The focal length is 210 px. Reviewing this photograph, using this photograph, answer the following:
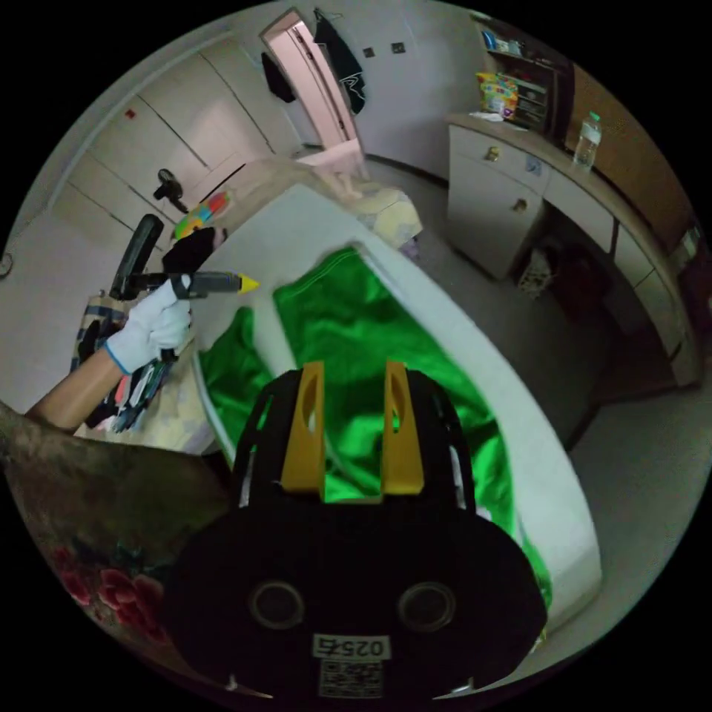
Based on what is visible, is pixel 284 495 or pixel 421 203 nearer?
pixel 284 495

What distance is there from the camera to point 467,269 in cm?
98.6

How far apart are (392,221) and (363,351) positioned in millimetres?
650

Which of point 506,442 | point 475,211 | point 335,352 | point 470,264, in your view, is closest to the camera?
point 506,442

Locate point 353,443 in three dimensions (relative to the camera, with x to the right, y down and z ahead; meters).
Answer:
(-0.005, 0.093, 0.231)

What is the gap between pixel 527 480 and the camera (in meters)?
0.17

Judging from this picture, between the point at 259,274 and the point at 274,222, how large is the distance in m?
0.16

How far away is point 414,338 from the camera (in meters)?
0.25

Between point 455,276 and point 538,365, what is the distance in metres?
0.63

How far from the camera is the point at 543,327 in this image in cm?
82.5

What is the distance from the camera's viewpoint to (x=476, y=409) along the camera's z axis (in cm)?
20.6

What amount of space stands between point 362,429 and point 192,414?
888 millimetres

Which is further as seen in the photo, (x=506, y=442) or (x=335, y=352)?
(x=335, y=352)

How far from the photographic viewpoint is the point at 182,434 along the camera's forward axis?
0.73m

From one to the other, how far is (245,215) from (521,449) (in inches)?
53.47

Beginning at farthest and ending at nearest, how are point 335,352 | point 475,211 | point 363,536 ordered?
point 475,211 → point 335,352 → point 363,536

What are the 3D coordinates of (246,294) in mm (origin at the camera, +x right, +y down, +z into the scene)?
(-214, -131, 355)

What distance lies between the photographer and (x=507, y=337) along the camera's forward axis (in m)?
0.86

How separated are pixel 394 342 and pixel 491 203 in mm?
834

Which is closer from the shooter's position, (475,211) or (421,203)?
(475,211)

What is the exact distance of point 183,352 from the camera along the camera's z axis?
0.71 m

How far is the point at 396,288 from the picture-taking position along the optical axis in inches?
10.66

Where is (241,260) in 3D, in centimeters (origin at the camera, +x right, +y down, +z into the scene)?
(-26.3, -23.1, 39.6)
